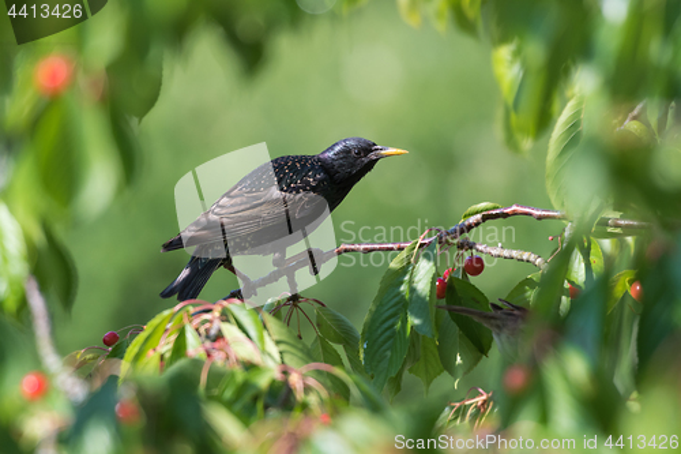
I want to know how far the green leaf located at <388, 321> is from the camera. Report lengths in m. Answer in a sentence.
The range from the camera to the green leaf located at <388, 321> is 0.56 m.
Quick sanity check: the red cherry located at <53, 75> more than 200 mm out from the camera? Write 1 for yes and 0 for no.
1
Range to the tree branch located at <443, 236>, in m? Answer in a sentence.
The depth of the tree branch located at <443, 236> is 0.60 m.
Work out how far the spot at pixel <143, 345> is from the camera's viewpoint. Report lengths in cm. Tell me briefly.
The spot at pixel <143, 345> sits 44 cm from the camera.
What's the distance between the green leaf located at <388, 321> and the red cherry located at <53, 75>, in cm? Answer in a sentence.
The straight-line distance between the green leaf located at <388, 321> and the red cherry located at <53, 75> is 28 cm.
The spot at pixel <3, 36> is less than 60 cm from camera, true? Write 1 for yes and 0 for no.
1
